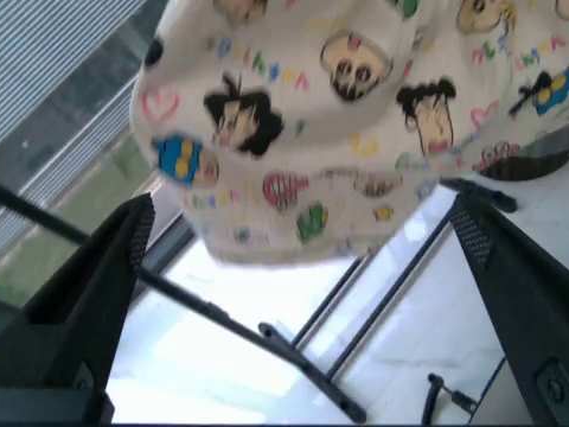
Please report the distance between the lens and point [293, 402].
1226 millimeters.

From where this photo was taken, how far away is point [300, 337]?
1363 millimeters.

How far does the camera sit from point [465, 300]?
1199 millimeters.

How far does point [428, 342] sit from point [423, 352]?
36 millimeters.

